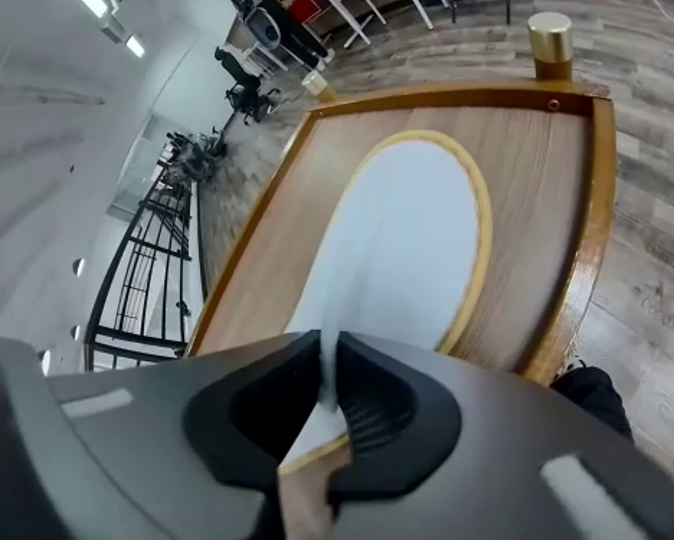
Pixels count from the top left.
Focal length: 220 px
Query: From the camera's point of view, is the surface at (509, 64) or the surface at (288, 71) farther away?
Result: the surface at (288, 71)
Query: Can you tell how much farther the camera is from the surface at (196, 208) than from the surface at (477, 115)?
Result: around 355.7 cm
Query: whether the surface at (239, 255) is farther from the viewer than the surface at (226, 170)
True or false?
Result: false
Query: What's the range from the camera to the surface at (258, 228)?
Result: around 26.2 cm
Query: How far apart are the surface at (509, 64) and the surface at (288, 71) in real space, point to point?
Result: around 366.4 cm
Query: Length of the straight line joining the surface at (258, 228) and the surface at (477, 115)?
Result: around 25.3 cm
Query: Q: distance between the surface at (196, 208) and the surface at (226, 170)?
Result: around 114.9 cm
